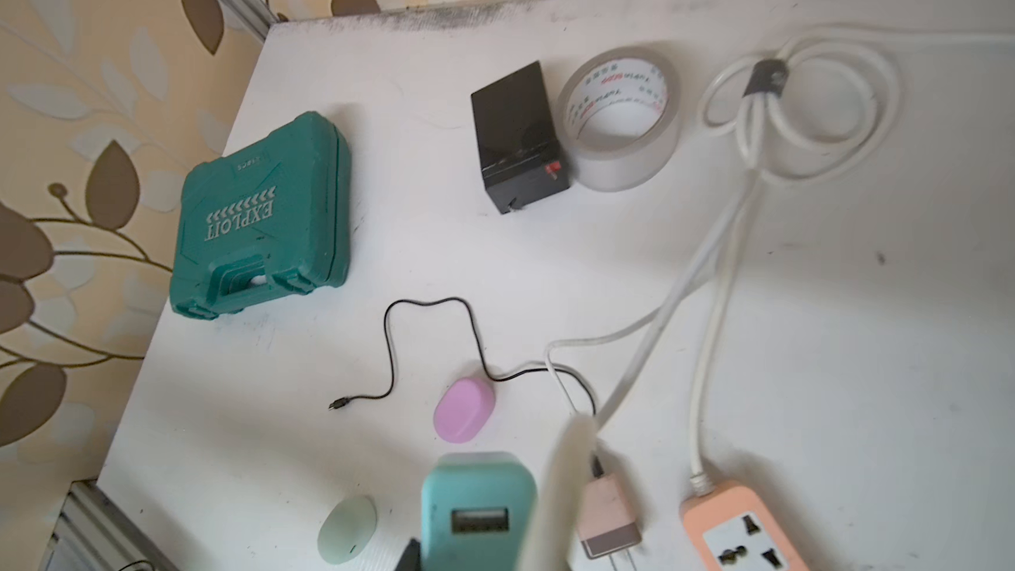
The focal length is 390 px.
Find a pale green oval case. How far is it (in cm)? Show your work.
Position in the image: (346, 529)
Edges: (325, 561), (371, 496)
Span in pixels = √((371 − 325)² + (561 − 496)²) = 80 px
True span ≈ 7.5 cm
Depth = focal length × true span ÷ span in pixels = 390 × 7.5 ÷ 80 = 36.6 cm
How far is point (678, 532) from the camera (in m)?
0.28
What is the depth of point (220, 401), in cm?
49.7
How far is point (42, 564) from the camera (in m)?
0.58
